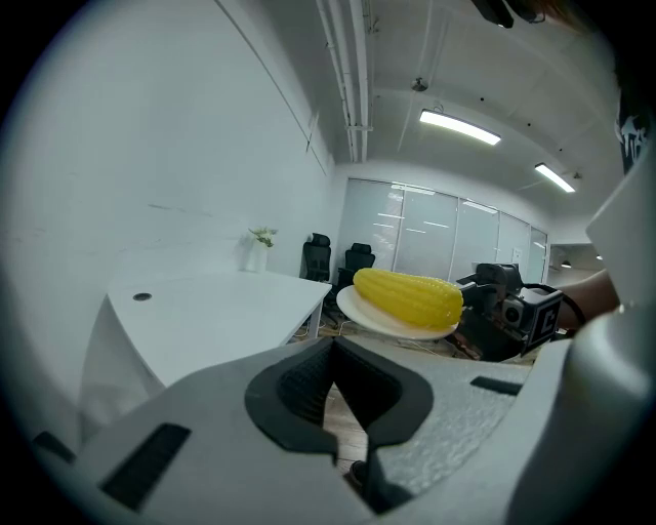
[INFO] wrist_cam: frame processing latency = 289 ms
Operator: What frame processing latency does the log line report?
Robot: The log line reports a frame processing latency of 289 ms.
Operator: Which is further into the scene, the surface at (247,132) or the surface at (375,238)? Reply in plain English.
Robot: The surface at (375,238) lies farther out.
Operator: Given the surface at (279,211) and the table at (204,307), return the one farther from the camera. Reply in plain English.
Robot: The more distant is the surface at (279,211).
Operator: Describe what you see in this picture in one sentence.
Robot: A fisheye view of a white-walled office shows a yellow ear of corn on a white plate held near a dark gripper, with a white table, a vase and black office chairs behind it.
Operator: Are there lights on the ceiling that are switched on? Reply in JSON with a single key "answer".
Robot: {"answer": "yes"}
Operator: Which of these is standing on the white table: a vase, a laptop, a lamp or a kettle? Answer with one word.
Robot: Vase
